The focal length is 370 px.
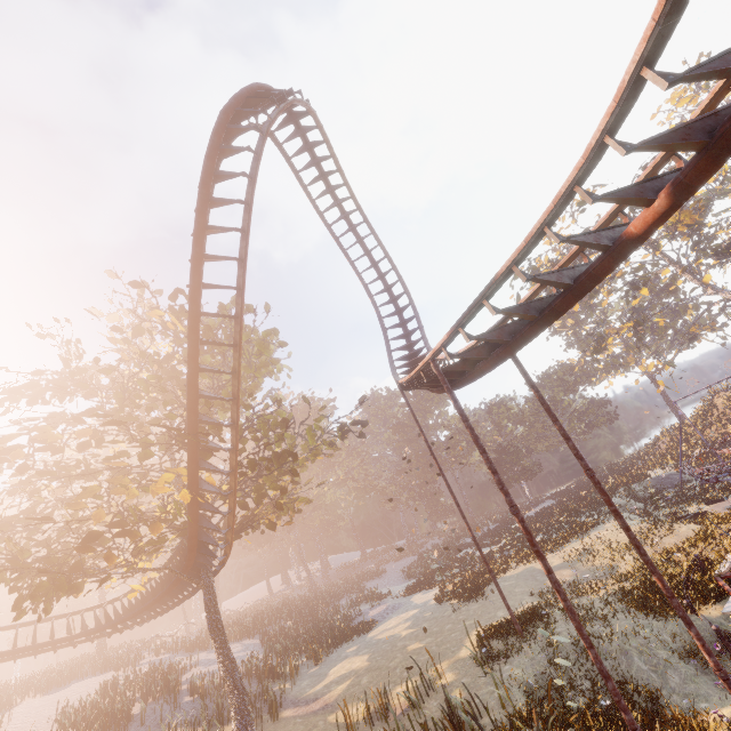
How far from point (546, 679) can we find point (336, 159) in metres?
22.2

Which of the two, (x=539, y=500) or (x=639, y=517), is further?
(x=539, y=500)

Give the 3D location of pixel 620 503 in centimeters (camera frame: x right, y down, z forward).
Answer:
(2095, 1130, 3000)

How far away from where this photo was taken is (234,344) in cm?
1177

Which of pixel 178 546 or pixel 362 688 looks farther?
pixel 178 546

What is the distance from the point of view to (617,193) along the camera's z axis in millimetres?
5266

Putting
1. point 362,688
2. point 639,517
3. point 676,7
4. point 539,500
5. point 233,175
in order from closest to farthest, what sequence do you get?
point 676,7
point 233,175
point 362,688
point 639,517
point 539,500

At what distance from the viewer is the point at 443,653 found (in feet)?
52.4

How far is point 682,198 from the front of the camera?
5.04 metres

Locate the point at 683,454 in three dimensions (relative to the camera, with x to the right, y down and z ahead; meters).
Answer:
(31.06, 8.64, 35.69)

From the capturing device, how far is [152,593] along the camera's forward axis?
20.9 meters

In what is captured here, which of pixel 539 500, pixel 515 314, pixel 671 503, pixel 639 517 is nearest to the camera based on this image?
pixel 515 314

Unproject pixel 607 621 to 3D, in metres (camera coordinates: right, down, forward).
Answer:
(7.98, 8.47, 12.07)

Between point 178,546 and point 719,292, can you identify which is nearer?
point 178,546

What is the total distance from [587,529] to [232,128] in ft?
98.2

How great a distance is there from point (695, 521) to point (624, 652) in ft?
46.6

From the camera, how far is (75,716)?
19.4 m

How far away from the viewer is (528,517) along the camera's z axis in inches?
1576

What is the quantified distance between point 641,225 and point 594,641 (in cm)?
1325

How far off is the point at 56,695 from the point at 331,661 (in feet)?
83.1

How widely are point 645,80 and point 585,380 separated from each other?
212 feet

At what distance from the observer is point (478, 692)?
11695 millimetres

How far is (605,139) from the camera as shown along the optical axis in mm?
4641
